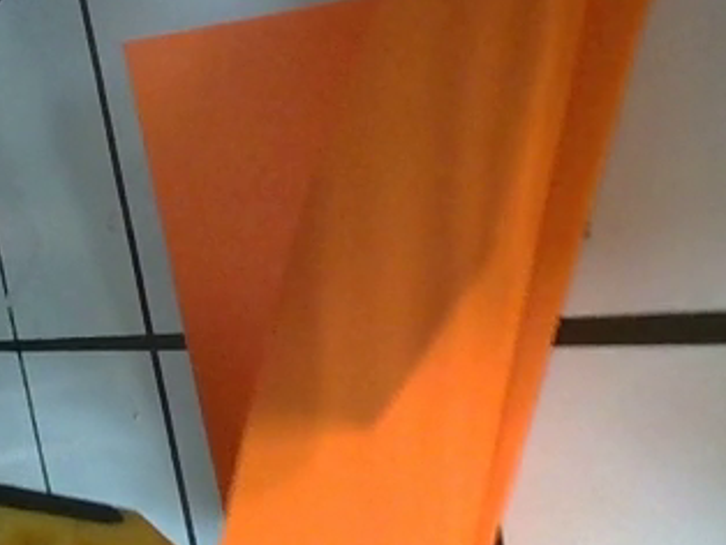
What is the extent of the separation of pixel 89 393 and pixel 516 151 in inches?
6.84

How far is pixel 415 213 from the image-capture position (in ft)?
0.356

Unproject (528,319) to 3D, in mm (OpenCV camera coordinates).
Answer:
(21, 6, 123)

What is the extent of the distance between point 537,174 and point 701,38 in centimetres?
2.2

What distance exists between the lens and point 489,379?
0.381 ft

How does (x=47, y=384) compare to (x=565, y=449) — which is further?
(x=47, y=384)

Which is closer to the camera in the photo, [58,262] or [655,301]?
[655,301]

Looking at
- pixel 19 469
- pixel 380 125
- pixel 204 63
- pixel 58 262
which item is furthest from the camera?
pixel 19 469

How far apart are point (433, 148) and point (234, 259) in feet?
0.253

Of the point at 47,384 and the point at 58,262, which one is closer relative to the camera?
the point at 58,262

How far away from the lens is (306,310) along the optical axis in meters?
0.106

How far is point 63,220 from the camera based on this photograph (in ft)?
0.784

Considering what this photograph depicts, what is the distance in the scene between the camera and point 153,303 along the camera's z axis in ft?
0.678

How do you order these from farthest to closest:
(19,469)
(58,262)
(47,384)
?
(19,469)
(47,384)
(58,262)

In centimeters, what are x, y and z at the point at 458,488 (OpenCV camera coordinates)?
(1.2, 2.8, 11.9)

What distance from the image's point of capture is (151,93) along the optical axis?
18.9 cm

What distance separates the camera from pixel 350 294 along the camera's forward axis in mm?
107

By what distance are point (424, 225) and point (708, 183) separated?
0.031 metres

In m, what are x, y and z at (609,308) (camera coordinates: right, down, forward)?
(0.029, 0.004, 0.114)

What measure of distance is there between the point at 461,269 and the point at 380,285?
1.0cm

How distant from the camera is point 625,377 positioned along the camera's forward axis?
114 mm

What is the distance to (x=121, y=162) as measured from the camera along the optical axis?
0.206 m
